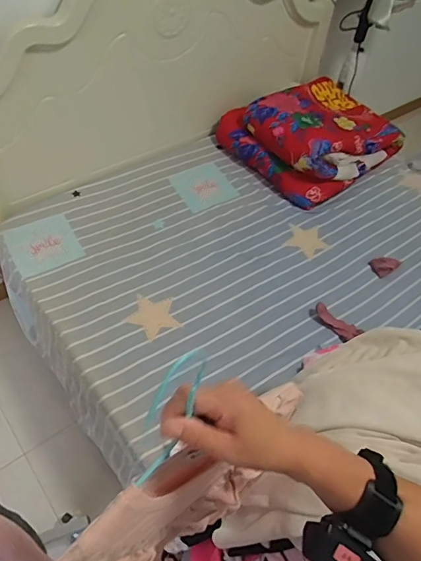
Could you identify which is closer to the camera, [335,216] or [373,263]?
[373,263]

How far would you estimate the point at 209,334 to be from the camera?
1265mm

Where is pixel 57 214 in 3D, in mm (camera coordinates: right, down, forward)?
(-518, -222, 1521)

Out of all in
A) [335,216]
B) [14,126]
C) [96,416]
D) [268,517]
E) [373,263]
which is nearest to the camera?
[268,517]

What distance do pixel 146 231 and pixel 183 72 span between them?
0.572m

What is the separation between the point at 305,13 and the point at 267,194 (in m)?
0.739

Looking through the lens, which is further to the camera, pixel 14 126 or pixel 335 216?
pixel 335 216

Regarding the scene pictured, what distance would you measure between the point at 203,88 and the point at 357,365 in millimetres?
1218

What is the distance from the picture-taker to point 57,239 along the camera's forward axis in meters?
1.452

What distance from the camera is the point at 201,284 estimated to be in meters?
1.448

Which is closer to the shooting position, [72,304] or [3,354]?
[72,304]

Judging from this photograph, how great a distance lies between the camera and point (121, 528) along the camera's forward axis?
0.363 m

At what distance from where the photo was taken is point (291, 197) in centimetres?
160.9

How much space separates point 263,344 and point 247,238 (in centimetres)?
43.0

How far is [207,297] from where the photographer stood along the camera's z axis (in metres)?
1.439

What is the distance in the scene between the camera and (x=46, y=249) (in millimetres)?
1418

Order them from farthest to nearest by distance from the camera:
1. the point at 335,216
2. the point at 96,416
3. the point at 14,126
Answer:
1. the point at 335,216
2. the point at 14,126
3. the point at 96,416

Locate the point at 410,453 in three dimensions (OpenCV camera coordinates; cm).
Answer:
(30.5, 26.3, 68.6)

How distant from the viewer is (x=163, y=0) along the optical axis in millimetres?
1340

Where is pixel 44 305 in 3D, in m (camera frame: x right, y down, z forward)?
(-0.466, 0.071, 1.266)

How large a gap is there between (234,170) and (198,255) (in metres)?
0.419

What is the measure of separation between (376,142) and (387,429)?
1280 millimetres

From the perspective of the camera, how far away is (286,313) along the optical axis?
1313 mm
